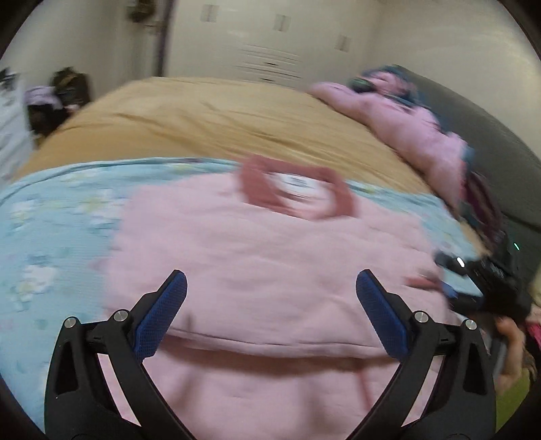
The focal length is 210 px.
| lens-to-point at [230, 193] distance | 12.5 inches |
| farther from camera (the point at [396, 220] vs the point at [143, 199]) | the point at [396, 220] |
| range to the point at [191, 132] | 20.1 inches |
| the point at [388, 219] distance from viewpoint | 14.6 inches |
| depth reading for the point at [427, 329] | 2.1 inches |
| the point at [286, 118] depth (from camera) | 31.2 inches |
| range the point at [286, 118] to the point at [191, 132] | 17.1 inches |
